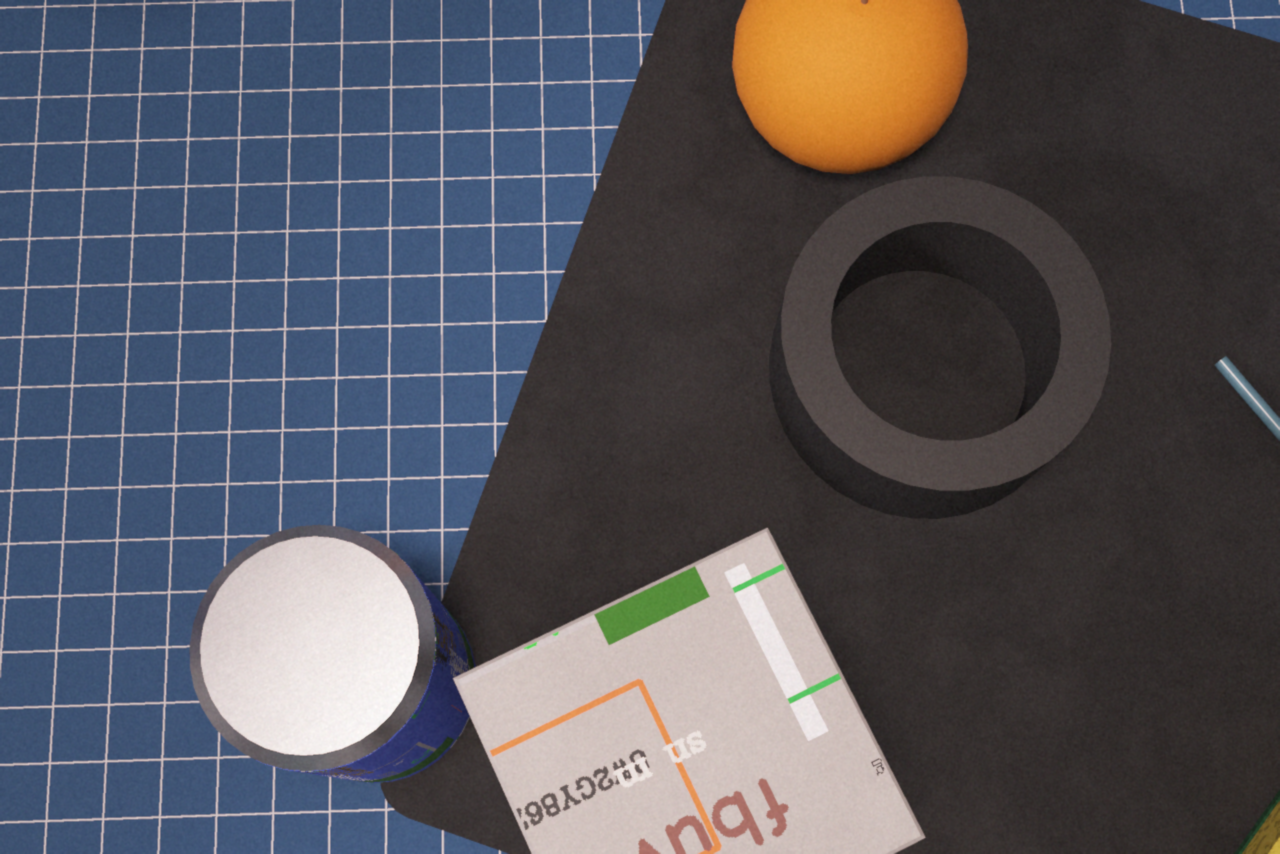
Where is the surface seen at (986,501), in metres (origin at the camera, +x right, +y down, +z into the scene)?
(0.119, 0.025, 0.534)

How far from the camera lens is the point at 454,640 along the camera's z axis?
471 millimetres

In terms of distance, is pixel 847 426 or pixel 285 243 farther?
pixel 285 243

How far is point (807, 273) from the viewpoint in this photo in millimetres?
520

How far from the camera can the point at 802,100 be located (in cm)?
52.3

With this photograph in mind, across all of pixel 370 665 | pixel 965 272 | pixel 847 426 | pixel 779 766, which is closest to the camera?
pixel 779 766

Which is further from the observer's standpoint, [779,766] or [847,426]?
[847,426]

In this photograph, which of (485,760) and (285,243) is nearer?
(485,760)

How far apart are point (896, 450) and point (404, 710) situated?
185 mm

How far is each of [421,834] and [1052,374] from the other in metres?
0.259

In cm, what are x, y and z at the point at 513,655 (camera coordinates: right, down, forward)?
(-2.7, 4.8, 32.8)

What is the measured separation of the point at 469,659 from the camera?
1.673 ft

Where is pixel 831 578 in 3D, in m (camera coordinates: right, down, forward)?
(0.067, 0.053, 0.543)

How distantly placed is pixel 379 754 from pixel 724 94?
289 millimetres

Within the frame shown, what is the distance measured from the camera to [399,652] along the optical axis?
41.5cm

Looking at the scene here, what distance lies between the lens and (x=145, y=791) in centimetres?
52.5

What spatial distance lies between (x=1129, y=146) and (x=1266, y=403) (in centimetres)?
10.8

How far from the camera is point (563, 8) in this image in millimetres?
598

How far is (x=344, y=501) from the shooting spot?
1.804 feet

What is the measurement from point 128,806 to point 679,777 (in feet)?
0.906

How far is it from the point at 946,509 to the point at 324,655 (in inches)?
8.84

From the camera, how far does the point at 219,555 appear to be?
0.545 meters

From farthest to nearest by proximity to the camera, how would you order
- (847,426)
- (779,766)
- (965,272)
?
(965,272) → (847,426) → (779,766)
